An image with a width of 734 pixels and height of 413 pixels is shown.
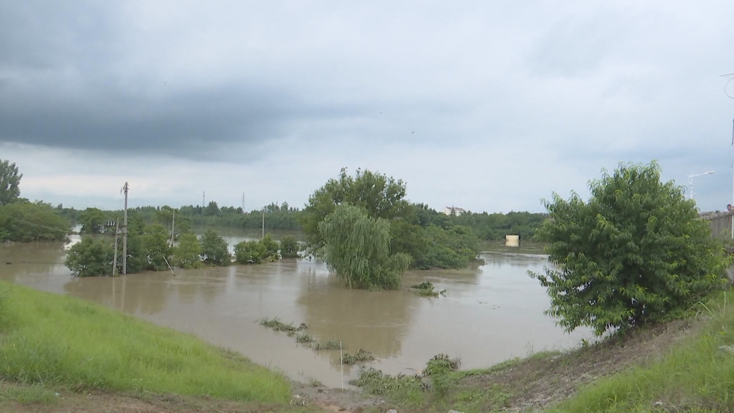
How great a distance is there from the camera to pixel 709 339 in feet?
17.5

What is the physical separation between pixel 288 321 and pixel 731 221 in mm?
14478

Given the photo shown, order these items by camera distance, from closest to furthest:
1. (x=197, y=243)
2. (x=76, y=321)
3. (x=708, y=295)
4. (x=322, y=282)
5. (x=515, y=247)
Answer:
(x=708, y=295)
(x=76, y=321)
(x=322, y=282)
(x=197, y=243)
(x=515, y=247)

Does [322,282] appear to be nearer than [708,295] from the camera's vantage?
No

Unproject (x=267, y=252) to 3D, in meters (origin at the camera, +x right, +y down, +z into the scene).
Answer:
(-9.48, 4.40, 45.69)

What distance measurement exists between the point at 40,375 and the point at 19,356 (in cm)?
40

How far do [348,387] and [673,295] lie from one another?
6.52m

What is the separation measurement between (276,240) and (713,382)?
236 ft

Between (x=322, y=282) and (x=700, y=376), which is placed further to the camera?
(x=322, y=282)

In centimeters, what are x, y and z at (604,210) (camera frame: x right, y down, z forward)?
(433, 7, 873)

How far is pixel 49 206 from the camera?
6347 centimetres

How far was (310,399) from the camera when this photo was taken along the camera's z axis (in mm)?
8500

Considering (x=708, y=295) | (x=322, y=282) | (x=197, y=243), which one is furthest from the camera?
(x=197, y=243)

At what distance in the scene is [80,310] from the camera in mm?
11750

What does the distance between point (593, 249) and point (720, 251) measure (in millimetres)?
1946

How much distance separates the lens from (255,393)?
7.58 metres

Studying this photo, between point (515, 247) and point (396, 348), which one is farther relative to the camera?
point (515, 247)

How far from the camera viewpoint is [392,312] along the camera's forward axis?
21.6 m

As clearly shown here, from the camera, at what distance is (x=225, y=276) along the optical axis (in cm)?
3422

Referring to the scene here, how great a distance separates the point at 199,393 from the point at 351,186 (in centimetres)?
2870

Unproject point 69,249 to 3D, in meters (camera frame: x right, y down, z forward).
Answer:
(-19.44, 2.79, 31.27)

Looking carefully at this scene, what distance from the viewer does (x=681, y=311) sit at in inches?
313

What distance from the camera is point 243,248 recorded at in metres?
42.2
